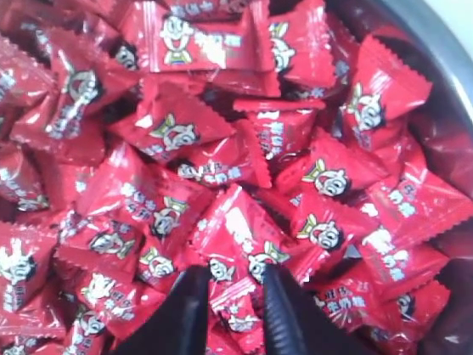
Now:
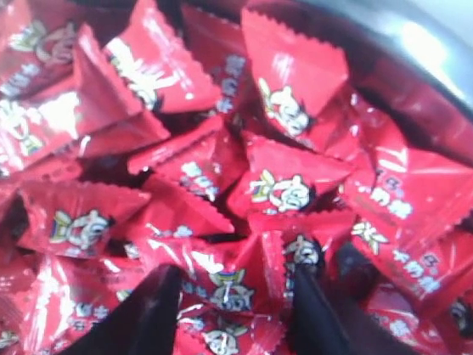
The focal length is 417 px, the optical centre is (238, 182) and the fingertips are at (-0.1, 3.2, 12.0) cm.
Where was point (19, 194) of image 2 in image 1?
[133, 89]
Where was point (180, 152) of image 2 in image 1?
[280, 111]
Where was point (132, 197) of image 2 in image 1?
[222, 127]
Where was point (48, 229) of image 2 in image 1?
[155, 124]
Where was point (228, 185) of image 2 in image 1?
[289, 154]
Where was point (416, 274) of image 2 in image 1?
[389, 265]
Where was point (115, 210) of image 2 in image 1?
[204, 131]
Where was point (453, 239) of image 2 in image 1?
[422, 247]
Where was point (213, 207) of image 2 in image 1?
[266, 163]
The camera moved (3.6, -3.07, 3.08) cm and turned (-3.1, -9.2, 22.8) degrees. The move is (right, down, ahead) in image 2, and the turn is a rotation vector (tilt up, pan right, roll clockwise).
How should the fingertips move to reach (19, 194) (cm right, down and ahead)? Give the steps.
In image 1: (133, 89)
Lens distortion: small
With the camera's turn undone = (133, 89) rotated by (3.1, 9.2, -22.8) degrees = (168, 103)
Disparity in x = 168 - 19 = 149 px
Pixels from centre = 168 - 238 = -70 px
Depth = (focal length · move right - pixels from centre · move ahead) / disparity = (417 · 3.6 - (-70) · 3.08) / 149 = (1501.2 - (-215.6)) / 149 = 1716.8 / 149 = 11.5 cm
Right of the camera = (x - centre x) · depth / focal length = (19 - 238) · 11.5 / 417 = -6.0 cm
Down from the camera = (y - centre y) · depth / focal length = (194 - 182) · 11.5 / 417 = 0.3 cm
From the fingertips = (right, down, depth) - fingertips = (-6.0, 0.3, 11.5) - (-0.1, 3.2, 12.0) = (-5.9, -2.9, -0.5) cm
Would closing now pinch that exact spot? no
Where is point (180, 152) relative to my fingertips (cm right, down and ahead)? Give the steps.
In image 1: (280, 111)
Lens distortion: small
With the camera's turn undone = (280, 111) rotated by (3.1, 9.2, -22.8) degrees = (312, 61)
Disparity in x = 312 - 180 = 132 px
Pixels from centre = 312 - 238 = 74 px
Depth = (focal length · move right - pixels from centre · move ahead) / disparity = (417 · 3.6 - 74 · 3.08) / 132 = (1501.2 - 227.92) / 132 = 1273.28 / 132 = 9.6 cm
Right of the camera = (x - centre x) · depth / focal length = (180 - 238) · 9.6 / 417 = -1.3 cm
Down from the camera = (y - centre y) · depth / focal length = (152 - 182) · 9.6 / 417 = -0.7 cm
From the fingertips = (right, down, depth) - fingertips = (-1.3, -0.7, 9.6) - (-0.1, 3.2, 12.0) = (-1.2, -3.9, -2.4) cm
Would closing now pinch that exact spot? no
